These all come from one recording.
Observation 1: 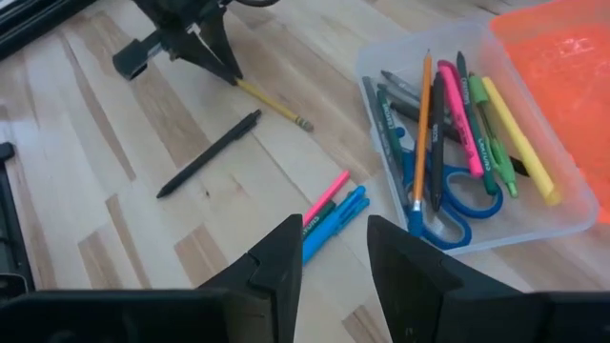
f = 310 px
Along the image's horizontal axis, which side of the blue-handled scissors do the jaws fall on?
Left
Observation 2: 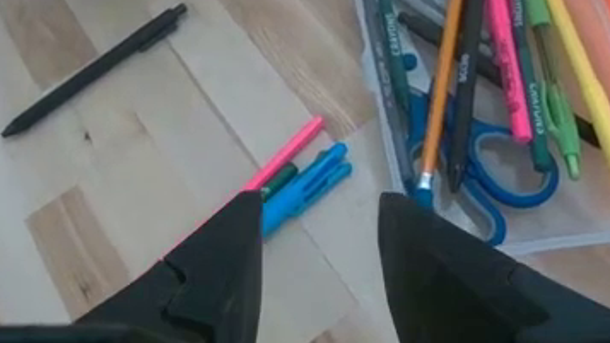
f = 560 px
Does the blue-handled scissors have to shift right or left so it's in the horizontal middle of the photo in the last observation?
Left
